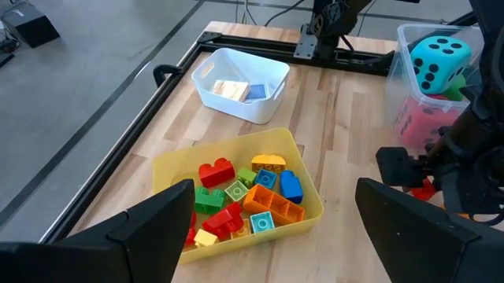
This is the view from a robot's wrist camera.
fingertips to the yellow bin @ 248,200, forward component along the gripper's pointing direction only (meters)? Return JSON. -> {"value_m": 0.258}
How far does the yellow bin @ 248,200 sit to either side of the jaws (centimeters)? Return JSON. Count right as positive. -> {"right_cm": -2.0}
